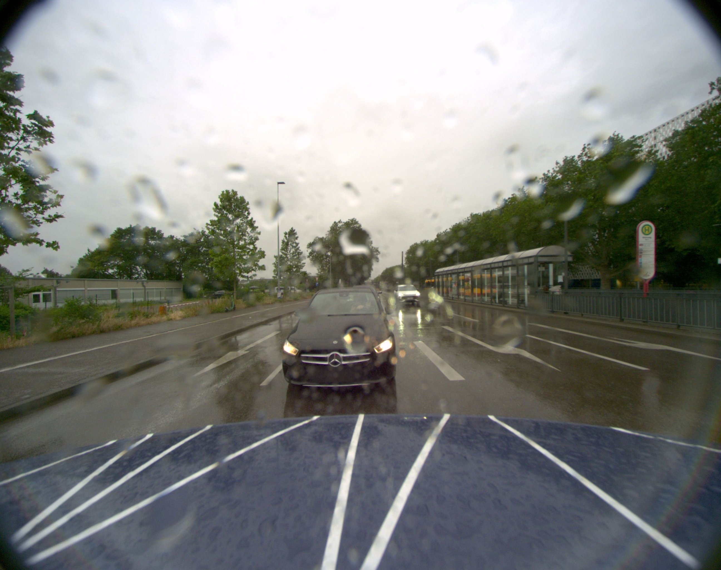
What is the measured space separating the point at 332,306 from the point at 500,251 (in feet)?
188

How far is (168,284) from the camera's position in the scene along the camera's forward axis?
168ft

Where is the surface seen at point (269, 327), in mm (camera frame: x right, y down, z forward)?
(-4134, 1783, 11394)

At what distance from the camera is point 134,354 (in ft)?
20.9

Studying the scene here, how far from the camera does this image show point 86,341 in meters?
7.78

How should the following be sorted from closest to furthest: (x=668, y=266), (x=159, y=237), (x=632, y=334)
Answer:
1. (x=632, y=334)
2. (x=668, y=266)
3. (x=159, y=237)

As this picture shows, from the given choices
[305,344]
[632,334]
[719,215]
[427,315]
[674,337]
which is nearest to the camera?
[305,344]

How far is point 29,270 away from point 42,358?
18738 mm

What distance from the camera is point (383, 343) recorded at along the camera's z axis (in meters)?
3.81

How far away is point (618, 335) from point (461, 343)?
485 centimetres

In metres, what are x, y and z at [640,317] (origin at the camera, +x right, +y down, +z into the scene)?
(8.38, 0.89, 7.62)

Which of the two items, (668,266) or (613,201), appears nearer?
(613,201)

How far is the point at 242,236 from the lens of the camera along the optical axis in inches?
782

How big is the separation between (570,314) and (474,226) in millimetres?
48706

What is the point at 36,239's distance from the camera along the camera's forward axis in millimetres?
7653

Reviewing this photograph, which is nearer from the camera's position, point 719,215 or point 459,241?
point 719,215

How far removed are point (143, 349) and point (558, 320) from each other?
1395 centimetres

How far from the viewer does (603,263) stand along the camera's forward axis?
34.3m

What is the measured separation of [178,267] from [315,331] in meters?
68.4

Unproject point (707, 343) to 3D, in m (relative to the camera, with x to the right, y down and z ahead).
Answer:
(7.92, 1.28, 5.80)

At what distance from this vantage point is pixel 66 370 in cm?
519

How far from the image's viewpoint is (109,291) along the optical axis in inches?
1546

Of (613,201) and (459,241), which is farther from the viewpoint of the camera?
(459,241)
